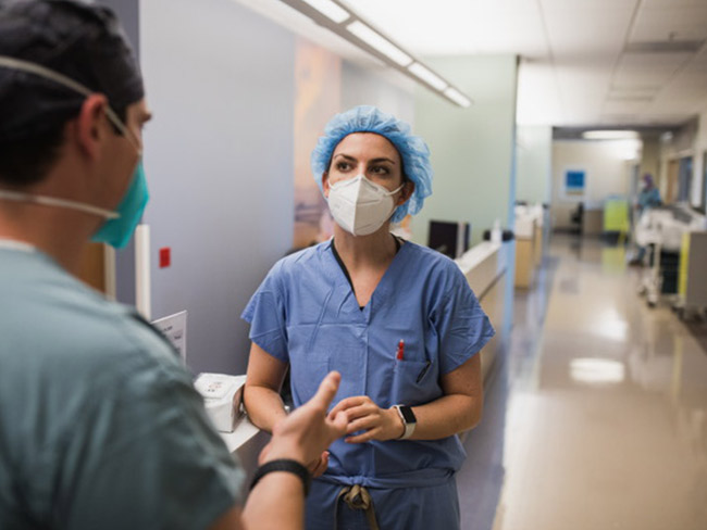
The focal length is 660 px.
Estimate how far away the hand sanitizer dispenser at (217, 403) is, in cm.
159.4
